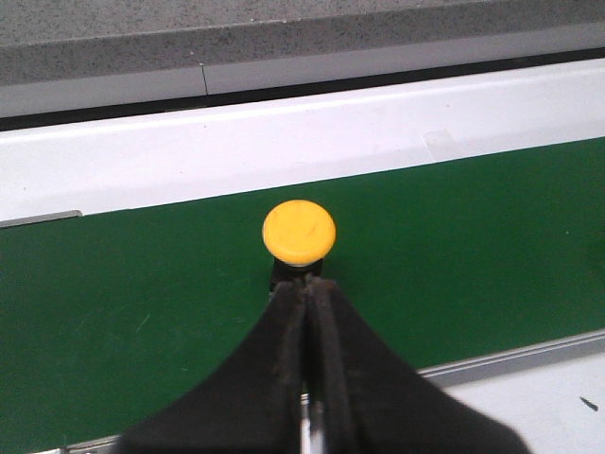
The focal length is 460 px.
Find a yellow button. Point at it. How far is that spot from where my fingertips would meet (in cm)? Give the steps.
Where the fingertips would meet: at (301, 340), depth: about 11.6 cm
Yellow button: at (299, 229), depth: about 23.6 cm
Ahead = object depth - fingertip depth = 23.6 - 11.6 = 12.0 cm
Right of the fingertips: about -0.2 cm
Down from the fingertips: about -2.2 cm
Distance = sqrt(ahead^2 + right^2 + down^2) = sqrt(12.0^2 + (-0.2)^2 + (-2.2)^2) = 12.2 cm
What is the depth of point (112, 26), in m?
0.411
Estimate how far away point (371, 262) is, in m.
0.321
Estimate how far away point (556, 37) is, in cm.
52.9
